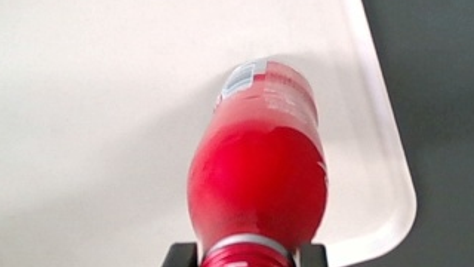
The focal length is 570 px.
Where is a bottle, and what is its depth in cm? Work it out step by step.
Location: (258, 166)
Endpoints: (191, 218), (320, 218)
Apparent size = 320 - 191 = 129 px
Real size ≈ 3.9 cm
Distance = focal length × real size / apparent size = 570 × 3.9 / 129 = 17.2 cm
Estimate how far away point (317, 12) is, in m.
0.309
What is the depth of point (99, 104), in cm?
32.3
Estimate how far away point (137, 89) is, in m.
0.320
